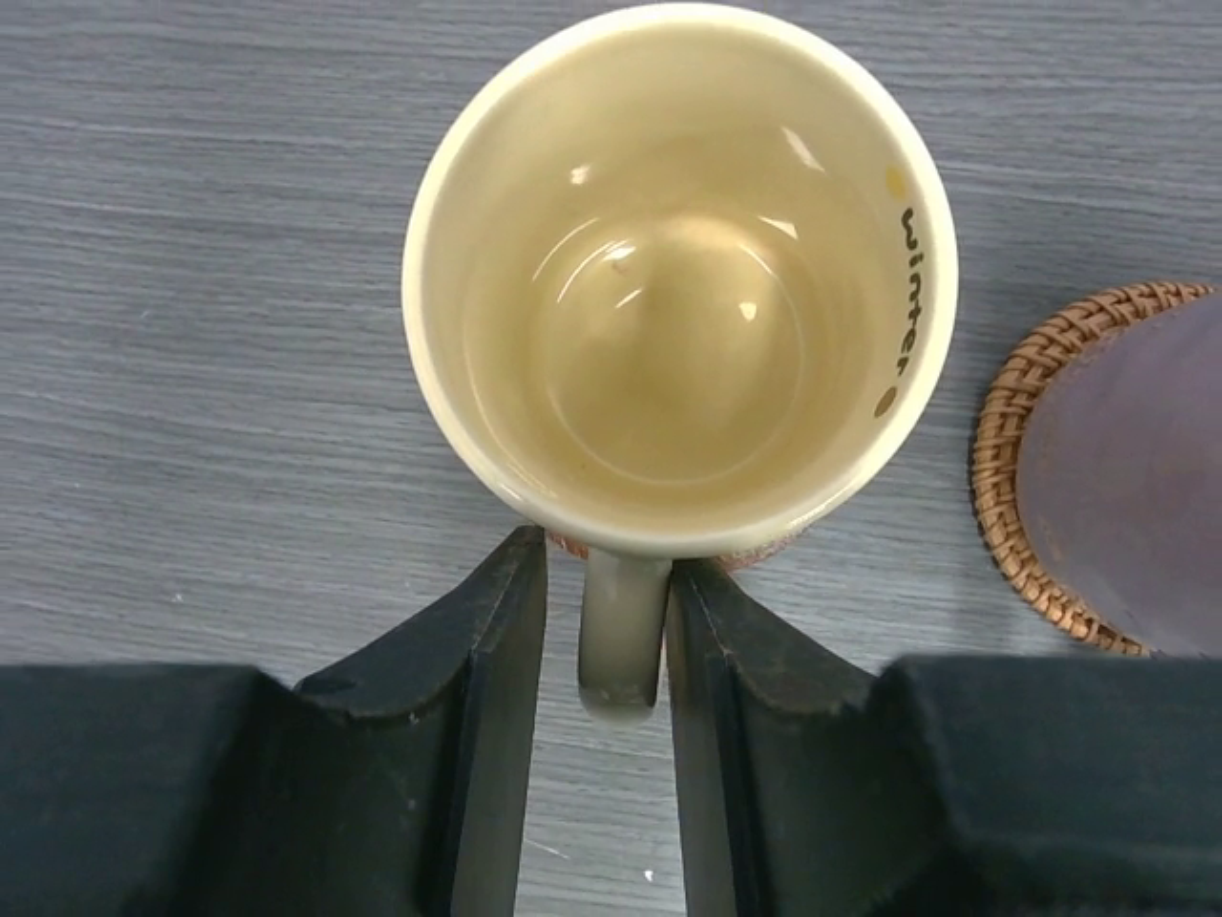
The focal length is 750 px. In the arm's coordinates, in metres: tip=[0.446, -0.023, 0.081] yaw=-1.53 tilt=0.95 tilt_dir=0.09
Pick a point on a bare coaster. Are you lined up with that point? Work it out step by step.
Bare coaster: at (1104, 314)
Going straight down, the gripper lands at: (600, 546)
Error right in the image: about 0.129 m
Error up in the image: about 0.060 m
Image right, in the arm's axes = (cos(yaw), sin(yaw)) = (cos(-1.53), sin(-1.53)) = (0.041, -0.999)
Image up, in the arm's axes = (-sin(yaw), cos(yaw)) = (0.999, 0.041)
Move = error right * image right + error up * image up = 0.129 * (0.041, -0.999) + 0.060 * (0.999, 0.041) = (0.065, -0.126) m
Goal = tip + move = (0.446, -0.023) + (0.065, -0.126) = (0.511, -0.149) m
Distance to move = sqrt(0.065^2 + (-0.126)^2) = 0.142 m
Lined up (within 0.02 m)? 0.142 >= 0.02, so no
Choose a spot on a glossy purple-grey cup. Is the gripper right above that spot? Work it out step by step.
Glossy purple-grey cup: at (1117, 486)
Going straight down, the gripper lands at: (600, 546)
Error right in the image: about 0.101 m
Error up in the image: about 0.013 m
Image right, in the arm's axes = (cos(yaw), sin(yaw)) = (cos(-1.53), sin(-1.53)) = (0.041, -0.999)
Image up, in the arm's axes = (-sin(yaw), cos(yaw)) = (0.999, 0.041)
Move = error right * image right + error up * image up = 0.101 * (0.041, -0.999) + 0.013 * (0.999, 0.041) = (0.017, -0.100) m
Goal = tip + move = (0.446, -0.023) + (0.017, -0.100) = (0.463, -0.123) m
Distance to move = sqrt(0.017^2 + (-0.100)^2) = 0.101 m
Lined up (within 0.02 m)? 0.101 >= 0.02, so no
